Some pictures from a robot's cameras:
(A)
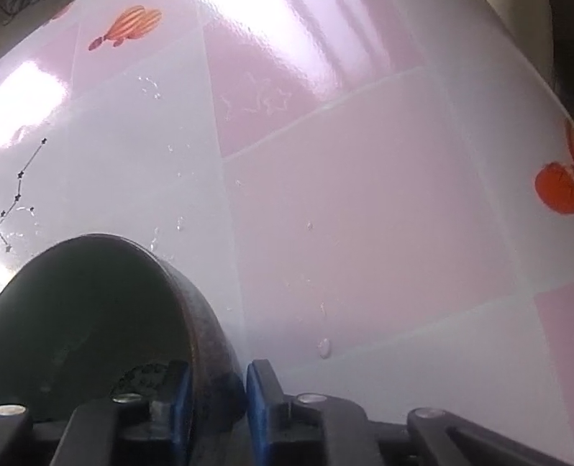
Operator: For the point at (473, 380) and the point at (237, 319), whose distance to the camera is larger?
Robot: the point at (237, 319)
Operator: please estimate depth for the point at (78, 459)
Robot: 68 mm
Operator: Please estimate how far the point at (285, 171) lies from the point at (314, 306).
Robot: 55 mm
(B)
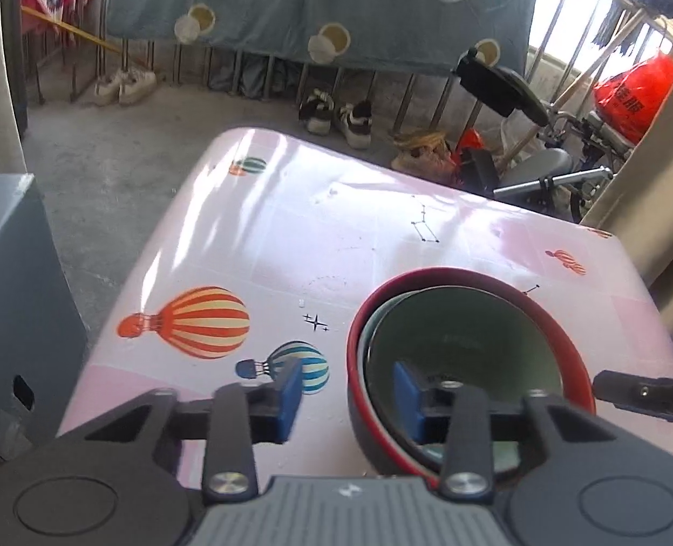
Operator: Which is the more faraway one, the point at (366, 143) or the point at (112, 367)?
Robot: the point at (366, 143)
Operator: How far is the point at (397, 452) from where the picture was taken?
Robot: 153 mm
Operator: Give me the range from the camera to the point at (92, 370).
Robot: 221 mm
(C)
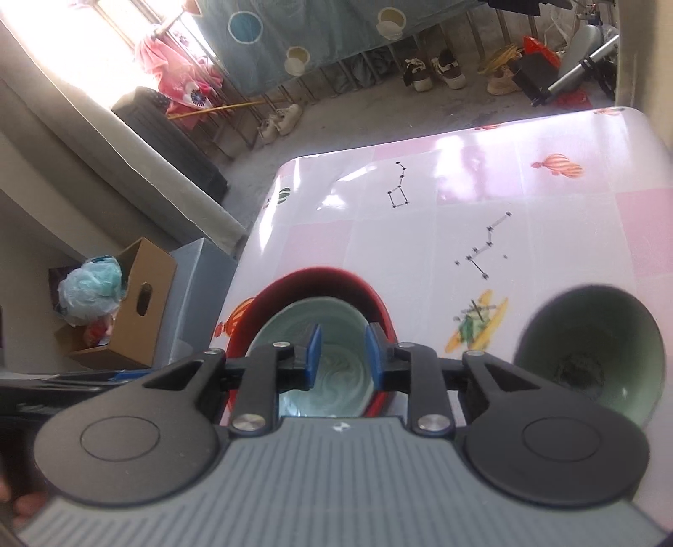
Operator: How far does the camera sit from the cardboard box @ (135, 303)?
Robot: 613 mm
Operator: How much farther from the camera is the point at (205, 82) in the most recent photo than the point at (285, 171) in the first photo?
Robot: 1722 mm
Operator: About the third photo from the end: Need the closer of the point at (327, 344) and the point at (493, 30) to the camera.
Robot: the point at (327, 344)
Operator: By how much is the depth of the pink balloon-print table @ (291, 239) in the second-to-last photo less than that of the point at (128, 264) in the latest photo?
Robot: 407 mm
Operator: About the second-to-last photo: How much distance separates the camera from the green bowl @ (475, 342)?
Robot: 220 mm
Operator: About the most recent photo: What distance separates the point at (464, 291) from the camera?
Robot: 264 mm
